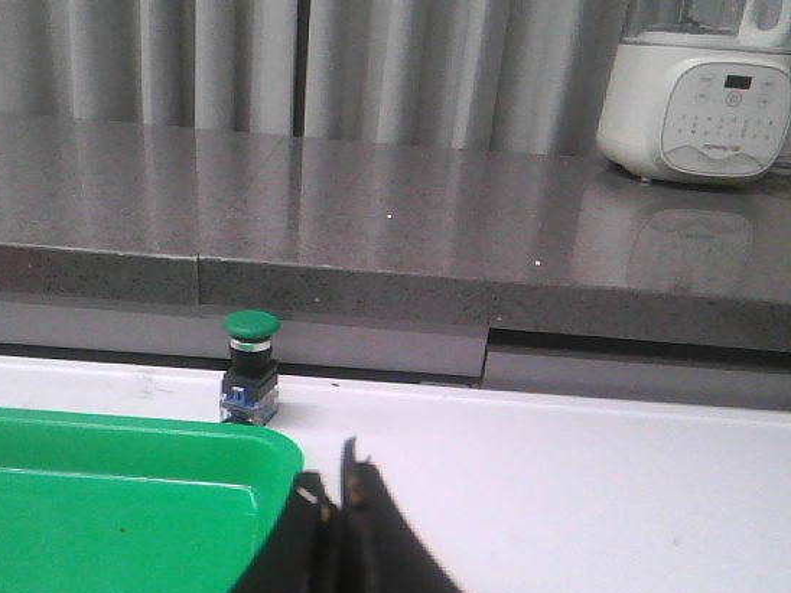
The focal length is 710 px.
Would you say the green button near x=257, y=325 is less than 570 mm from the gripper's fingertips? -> yep
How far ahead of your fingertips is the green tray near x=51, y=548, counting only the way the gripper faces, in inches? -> 8.1 in
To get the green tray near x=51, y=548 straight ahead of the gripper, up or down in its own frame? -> down
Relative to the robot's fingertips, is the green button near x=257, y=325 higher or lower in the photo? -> higher
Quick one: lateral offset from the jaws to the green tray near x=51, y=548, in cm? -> 14.5 cm left
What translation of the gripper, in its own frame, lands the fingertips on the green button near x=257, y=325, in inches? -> 2.0 in left / 3.5 in down / 13.4 in forward
